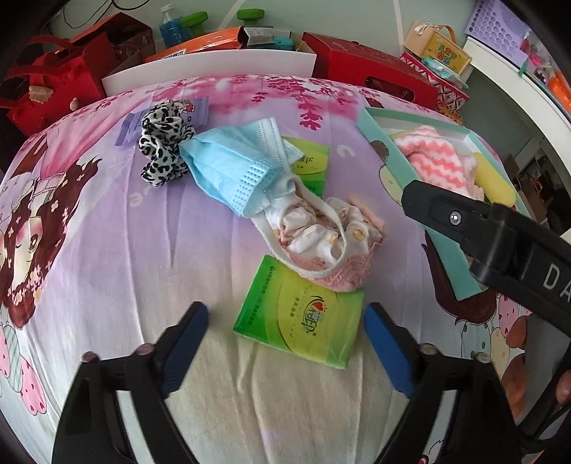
* **blue face mask pixel:** (232, 164)
* **can see the leopard-print scrunchie:** Yes.
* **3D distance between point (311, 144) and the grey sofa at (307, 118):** No grey sofa in view.
* **point (370, 259) compared to point (140, 121), nearer:** Point (370, 259).
